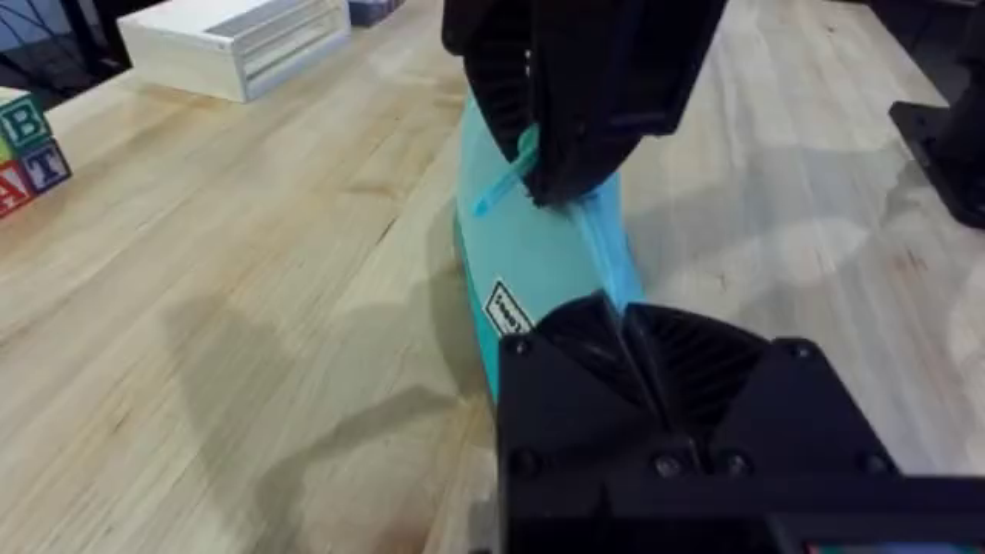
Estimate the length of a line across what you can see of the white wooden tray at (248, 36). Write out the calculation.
True size ≈ 19.3 cm
Edge pixels: (128, 51), (328, 51)
Size in the image = 328 − 128 = 200 px
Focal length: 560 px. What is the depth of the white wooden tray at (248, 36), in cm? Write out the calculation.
Distance = focal length × true size / size in the image = 560 × 19.3 / 200 = 54.0 cm
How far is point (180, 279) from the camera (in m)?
0.33
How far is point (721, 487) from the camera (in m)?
0.09
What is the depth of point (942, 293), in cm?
37.3
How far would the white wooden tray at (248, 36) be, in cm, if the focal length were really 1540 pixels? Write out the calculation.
Distance = focal length × true size / size in the image = 1540 × 19.3 / 200 = 148.6 cm
